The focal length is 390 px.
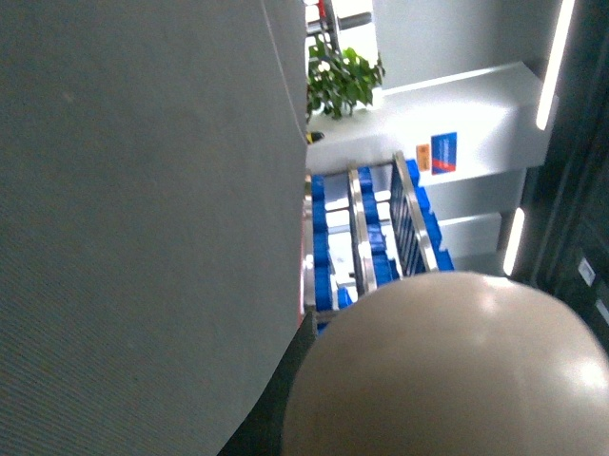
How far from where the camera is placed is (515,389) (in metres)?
0.068

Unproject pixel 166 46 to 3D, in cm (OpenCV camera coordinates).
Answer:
(-16.1, -20.9, 41.4)

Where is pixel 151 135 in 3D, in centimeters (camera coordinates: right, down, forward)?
(-15.1, -9.5, 35.3)

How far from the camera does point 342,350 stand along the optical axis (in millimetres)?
83

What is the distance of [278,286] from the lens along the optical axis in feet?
2.308

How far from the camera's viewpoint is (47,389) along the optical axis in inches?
7.86

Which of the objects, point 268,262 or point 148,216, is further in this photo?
point 268,262

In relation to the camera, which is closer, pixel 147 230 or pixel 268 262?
pixel 147 230

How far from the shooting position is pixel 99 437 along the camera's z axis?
0.752 feet

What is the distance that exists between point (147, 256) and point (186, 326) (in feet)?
0.266

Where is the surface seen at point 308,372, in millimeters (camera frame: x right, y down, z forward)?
(-1, 30, 85)

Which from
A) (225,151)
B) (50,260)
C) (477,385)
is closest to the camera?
(477,385)

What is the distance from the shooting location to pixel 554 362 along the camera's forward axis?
71 millimetres

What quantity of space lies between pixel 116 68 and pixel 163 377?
0.842 feet

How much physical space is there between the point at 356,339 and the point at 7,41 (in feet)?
0.864

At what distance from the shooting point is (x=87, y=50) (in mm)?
281

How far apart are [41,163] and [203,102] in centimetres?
29.8

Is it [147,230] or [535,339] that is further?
[147,230]

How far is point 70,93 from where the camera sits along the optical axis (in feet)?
0.845

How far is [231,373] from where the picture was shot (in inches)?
17.28

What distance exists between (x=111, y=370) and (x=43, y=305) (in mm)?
67

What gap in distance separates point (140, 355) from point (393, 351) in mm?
258

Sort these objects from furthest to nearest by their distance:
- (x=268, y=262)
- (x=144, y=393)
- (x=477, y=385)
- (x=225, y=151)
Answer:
(x=268, y=262)
(x=225, y=151)
(x=144, y=393)
(x=477, y=385)
